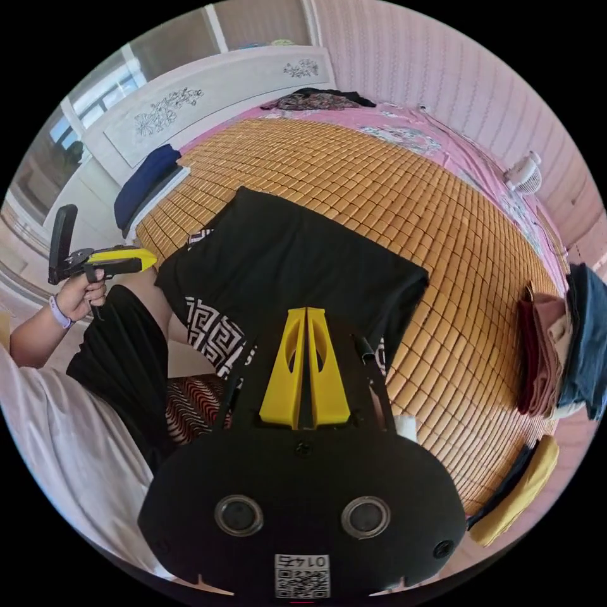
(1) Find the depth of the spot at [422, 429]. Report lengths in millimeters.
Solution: 208 mm
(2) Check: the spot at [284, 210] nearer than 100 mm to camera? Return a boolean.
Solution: false
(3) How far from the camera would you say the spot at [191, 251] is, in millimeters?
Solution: 324 mm
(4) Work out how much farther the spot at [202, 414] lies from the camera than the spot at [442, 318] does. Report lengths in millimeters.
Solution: 77 mm
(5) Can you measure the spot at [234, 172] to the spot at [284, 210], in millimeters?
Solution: 279 mm
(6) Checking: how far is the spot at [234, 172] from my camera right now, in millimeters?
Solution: 414 mm
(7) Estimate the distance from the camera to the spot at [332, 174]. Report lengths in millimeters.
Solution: 376 mm
